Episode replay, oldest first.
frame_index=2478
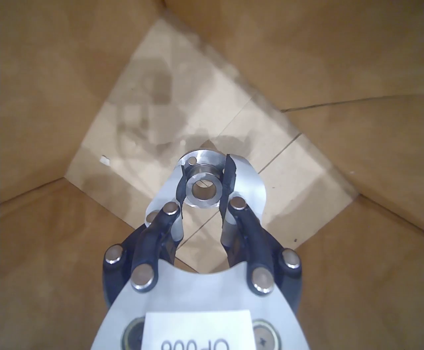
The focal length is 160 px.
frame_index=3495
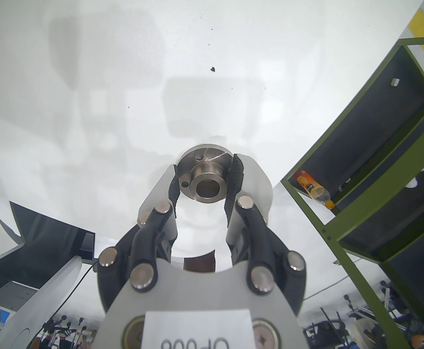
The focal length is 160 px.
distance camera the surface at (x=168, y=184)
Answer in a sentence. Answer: The surface at (x=168, y=184) appears at a camera distance of 106 mm.
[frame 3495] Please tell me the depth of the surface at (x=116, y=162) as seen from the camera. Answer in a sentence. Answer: The distance between the lens and the surface at (x=116, y=162) is 139 mm.
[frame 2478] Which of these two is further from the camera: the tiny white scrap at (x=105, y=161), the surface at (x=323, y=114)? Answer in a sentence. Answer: Depth comparison of the tiny white scrap at (x=105, y=161) and the surface at (x=323, y=114): the farther is the tiny white scrap at (x=105, y=161).
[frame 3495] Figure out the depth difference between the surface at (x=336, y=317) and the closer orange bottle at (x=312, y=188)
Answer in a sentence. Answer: Relative to the camera, the surface at (x=336, y=317) is deeper than the orange bottle at (x=312, y=188) by 1342 mm.
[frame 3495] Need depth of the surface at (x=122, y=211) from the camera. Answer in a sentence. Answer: The camera sees the surface at (x=122, y=211) at a depth of 169 mm.
